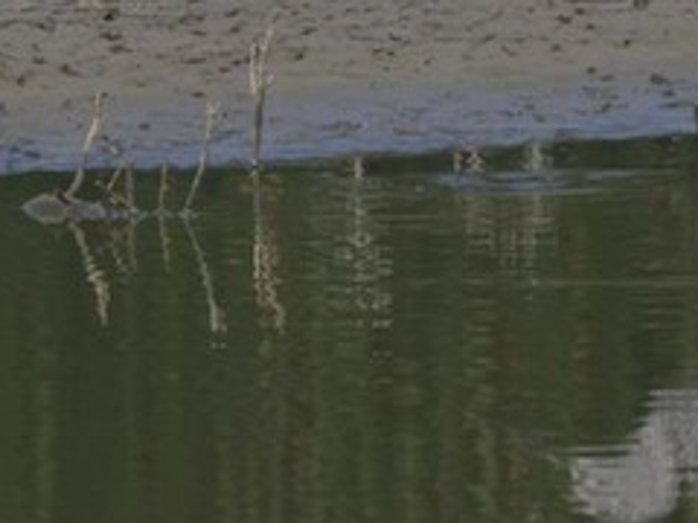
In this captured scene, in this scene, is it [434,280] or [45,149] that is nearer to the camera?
[434,280]

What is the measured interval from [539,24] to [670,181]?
220 cm

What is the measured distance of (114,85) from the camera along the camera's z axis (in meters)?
13.7

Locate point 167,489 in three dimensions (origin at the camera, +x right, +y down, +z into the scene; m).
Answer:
(-0.36, 0.45, 8.38)

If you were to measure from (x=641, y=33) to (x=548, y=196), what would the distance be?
2.45 metres

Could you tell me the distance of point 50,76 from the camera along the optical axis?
45.1 ft

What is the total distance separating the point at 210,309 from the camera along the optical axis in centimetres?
1036

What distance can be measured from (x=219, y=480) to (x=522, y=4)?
6318 mm

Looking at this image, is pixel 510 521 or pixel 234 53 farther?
pixel 234 53

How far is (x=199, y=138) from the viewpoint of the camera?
13.2 m

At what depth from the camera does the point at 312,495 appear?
328 inches

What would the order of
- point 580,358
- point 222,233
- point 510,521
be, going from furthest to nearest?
1. point 222,233
2. point 580,358
3. point 510,521

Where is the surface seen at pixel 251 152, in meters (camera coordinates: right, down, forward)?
(-0.30, -0.33, 12.85)

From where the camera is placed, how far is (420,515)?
813cm

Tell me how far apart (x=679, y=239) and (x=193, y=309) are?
1.57 m

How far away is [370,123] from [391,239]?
2.04 meters

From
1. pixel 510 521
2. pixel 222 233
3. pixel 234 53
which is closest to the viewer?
pixel 510 521

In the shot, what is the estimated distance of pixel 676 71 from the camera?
46.1ft

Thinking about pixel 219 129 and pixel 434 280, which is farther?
pixel 219 129

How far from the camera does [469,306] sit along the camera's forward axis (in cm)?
1036

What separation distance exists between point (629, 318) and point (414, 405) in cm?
116

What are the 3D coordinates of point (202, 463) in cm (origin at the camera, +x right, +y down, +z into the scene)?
(-30, 41, 860)

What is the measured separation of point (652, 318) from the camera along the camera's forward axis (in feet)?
33.3
